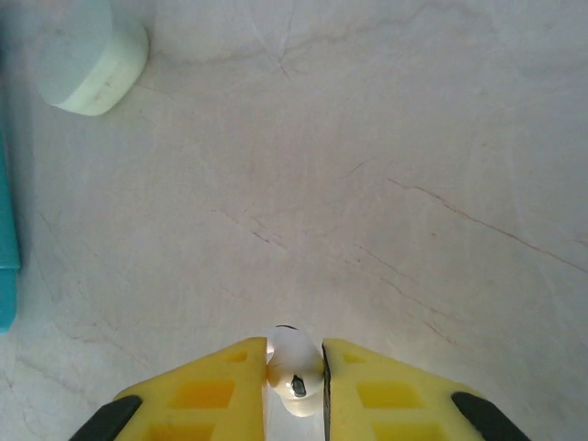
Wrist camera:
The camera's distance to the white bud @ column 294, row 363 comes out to 0.087 m.
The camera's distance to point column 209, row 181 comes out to 0.158 m.
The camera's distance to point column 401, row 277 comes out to 0.119 m.
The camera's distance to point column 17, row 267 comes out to 0.213 m.
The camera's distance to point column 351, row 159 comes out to 0.129 m.
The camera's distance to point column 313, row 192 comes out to 0.135 m.
